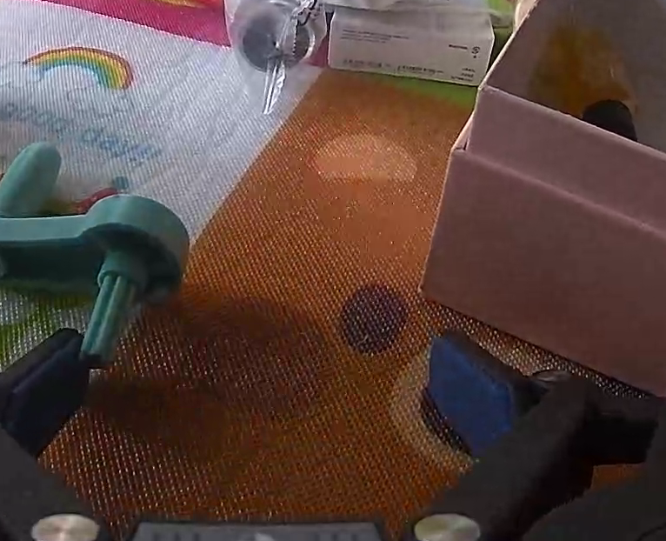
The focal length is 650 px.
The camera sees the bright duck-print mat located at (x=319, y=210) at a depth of 0.21 metres.
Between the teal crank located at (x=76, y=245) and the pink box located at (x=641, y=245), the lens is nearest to the pink box.
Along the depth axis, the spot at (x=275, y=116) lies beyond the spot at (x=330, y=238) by 0.04 metres.
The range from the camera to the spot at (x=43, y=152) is 0.19 metres.
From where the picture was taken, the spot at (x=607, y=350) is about 0.16 metres away.
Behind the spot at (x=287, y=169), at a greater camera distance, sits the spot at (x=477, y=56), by 0.04 metres.
